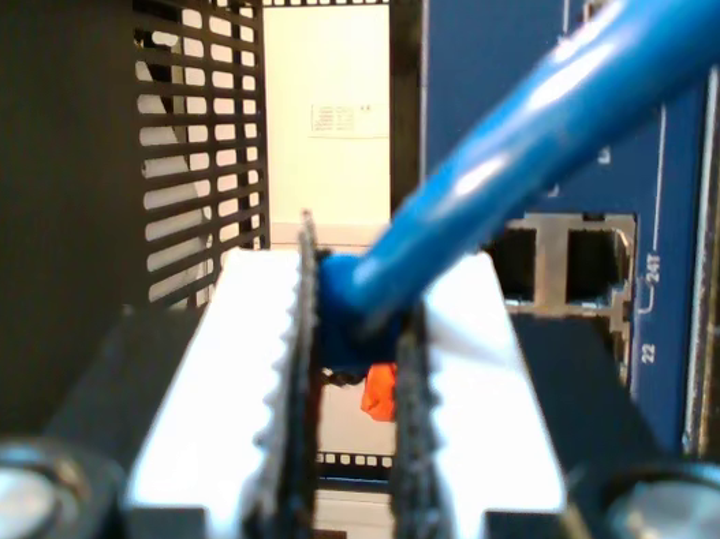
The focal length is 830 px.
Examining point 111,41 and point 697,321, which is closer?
point 697,321

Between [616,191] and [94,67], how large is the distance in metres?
0.263

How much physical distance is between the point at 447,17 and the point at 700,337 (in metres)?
0.065

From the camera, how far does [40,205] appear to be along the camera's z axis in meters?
0.310

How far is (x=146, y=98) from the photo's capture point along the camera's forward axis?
0.385m

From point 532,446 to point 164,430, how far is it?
32 mm

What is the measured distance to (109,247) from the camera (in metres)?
0.358

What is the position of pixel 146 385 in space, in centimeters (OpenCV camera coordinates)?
(-2.0, 1.1, 8.0)

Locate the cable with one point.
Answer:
(552, 135)

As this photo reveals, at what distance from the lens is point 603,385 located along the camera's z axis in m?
0.081

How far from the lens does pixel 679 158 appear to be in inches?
5.21

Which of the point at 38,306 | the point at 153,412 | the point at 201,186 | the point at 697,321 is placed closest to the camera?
the point at 153,412

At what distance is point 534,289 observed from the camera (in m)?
0.145

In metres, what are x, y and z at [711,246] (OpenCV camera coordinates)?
(0.053, -0.004, 0.126)

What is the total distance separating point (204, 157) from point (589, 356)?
0.392 meters

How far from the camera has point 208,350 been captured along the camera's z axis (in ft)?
0.281

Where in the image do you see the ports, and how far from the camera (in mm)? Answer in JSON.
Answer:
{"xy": [569, 268], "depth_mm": 143}

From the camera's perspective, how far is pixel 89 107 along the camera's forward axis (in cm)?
33.8

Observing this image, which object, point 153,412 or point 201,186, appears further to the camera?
point 201,186
